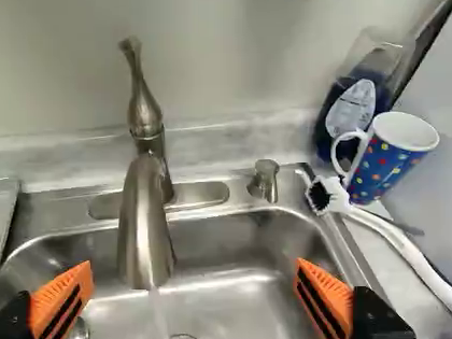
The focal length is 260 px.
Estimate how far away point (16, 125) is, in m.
0.430
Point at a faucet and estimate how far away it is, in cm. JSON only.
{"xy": [145, 259], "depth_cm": 21.0}
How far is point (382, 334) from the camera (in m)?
0.107
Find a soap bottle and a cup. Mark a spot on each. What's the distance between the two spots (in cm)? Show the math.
Soap bottle: at (358, 96), depth ≈ 39.2 cm
Cup: at (397, 141), depth ≈ 37.0 cm
Gap in the image plane ≈ 8.6 cm
Depth gap = 39.2 - 37.0 = 2.2 cm
Distance = sqrt(gap in the image plane^2 + depth gap^2) = sqrt(8.6^2 + 2.2^2) = 8.9 cm
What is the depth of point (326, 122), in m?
0.455
